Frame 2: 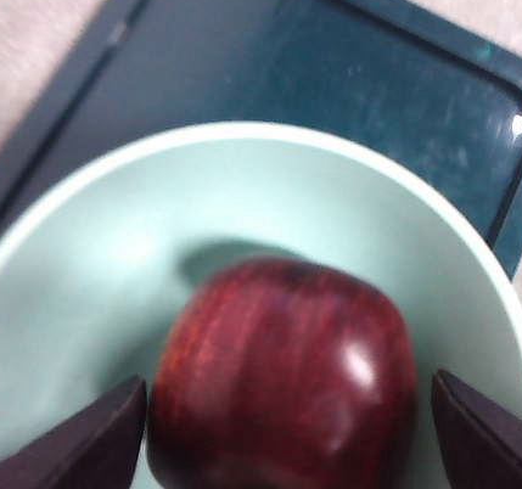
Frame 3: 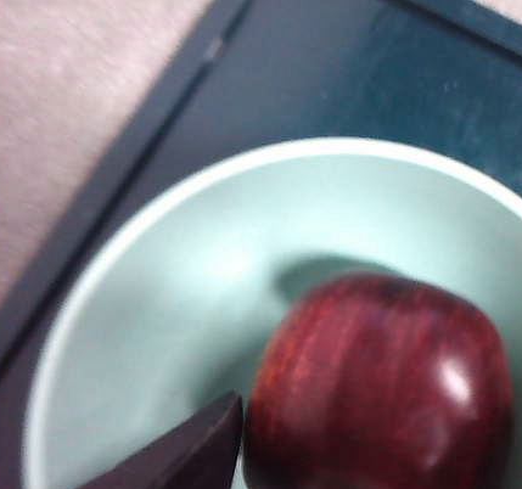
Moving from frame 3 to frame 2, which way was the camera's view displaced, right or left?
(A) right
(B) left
A
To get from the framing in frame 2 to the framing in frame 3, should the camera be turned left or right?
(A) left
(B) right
A
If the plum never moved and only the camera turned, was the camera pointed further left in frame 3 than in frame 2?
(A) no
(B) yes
B
